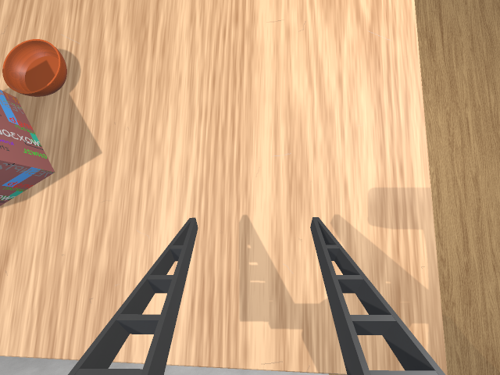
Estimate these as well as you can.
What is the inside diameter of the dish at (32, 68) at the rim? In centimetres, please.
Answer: 5.7
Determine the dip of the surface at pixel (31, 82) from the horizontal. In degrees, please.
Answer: 0
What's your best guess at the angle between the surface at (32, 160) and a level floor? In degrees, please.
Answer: 90
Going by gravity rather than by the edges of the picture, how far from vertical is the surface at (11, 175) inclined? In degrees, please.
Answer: 0
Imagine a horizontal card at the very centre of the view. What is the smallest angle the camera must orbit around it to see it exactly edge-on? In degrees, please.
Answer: 82
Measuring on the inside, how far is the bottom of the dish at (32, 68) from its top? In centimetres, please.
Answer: 1.4
